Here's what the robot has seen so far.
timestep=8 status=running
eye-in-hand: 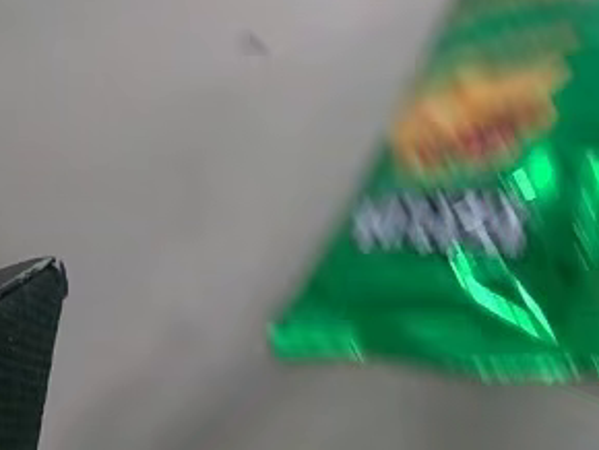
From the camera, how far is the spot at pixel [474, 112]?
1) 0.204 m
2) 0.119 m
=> 1)
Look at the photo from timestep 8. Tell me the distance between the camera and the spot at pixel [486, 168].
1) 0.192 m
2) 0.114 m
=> 1)
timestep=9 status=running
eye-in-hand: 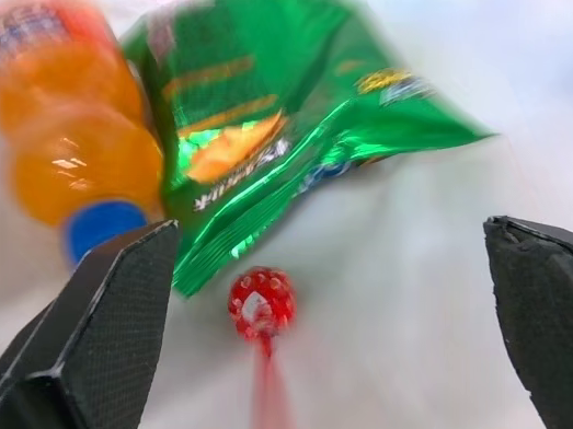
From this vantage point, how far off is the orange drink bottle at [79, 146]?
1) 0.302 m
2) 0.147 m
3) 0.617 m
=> 2)
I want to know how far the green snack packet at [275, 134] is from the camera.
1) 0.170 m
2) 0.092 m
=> 1)
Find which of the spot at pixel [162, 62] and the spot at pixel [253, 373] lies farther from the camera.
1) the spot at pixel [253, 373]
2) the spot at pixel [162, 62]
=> 2)
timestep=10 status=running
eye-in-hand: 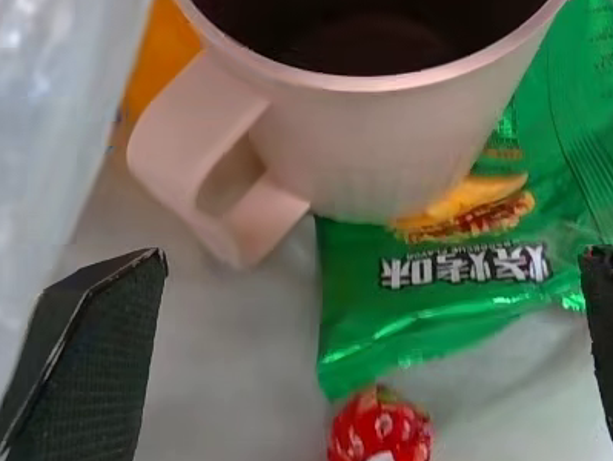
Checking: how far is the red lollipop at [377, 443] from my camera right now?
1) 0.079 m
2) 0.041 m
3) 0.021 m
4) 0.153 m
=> 4)
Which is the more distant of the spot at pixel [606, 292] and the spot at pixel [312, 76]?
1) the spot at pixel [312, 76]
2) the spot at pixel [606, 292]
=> 1)
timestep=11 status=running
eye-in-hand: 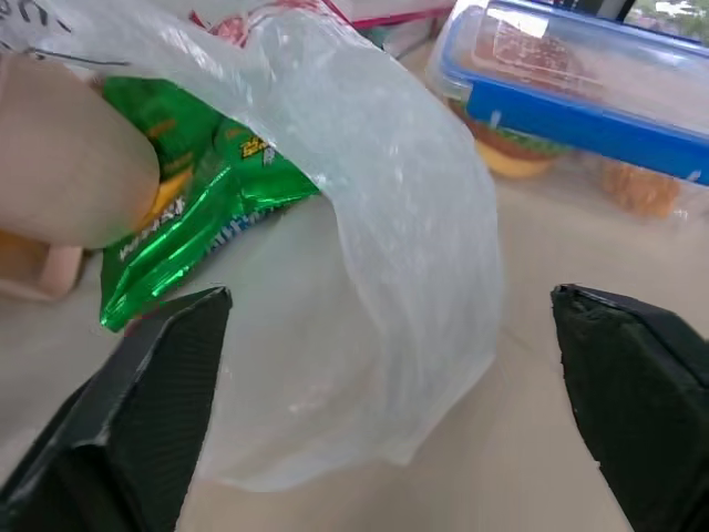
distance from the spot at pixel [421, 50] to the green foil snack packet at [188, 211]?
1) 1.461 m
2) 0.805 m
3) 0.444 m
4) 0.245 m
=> 4)
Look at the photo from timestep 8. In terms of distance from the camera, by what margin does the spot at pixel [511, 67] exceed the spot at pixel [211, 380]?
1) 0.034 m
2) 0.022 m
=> 1)
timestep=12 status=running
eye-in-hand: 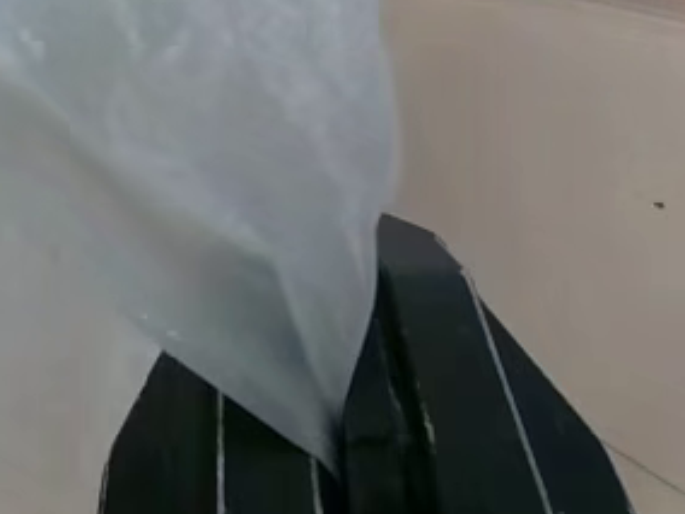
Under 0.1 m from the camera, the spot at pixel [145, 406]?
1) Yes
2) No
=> 1)
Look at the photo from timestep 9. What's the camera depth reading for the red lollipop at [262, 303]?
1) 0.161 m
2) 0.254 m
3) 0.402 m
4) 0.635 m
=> 1)
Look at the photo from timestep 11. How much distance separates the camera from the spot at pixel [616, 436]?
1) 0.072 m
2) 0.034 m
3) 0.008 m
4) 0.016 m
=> 1)
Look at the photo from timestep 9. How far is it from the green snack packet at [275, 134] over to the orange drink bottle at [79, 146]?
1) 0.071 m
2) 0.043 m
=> 1)
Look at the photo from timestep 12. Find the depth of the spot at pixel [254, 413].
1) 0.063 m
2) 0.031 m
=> 1)
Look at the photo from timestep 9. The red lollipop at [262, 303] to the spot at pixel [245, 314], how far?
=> 0.007 m
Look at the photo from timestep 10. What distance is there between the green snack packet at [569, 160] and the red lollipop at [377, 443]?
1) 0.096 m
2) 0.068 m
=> 1)
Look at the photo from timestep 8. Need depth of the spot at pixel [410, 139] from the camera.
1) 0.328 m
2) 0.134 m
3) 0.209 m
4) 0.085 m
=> 3)
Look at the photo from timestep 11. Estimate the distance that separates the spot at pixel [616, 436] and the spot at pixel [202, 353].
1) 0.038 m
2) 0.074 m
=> 2)
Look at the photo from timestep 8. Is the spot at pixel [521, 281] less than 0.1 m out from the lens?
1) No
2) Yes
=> 1)
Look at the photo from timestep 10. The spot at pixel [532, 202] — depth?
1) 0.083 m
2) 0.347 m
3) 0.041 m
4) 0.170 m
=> 4)
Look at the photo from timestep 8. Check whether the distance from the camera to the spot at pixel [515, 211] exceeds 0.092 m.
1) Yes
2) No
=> 1)
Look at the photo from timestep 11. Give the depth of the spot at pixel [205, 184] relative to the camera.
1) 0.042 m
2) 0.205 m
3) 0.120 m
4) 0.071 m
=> 2)
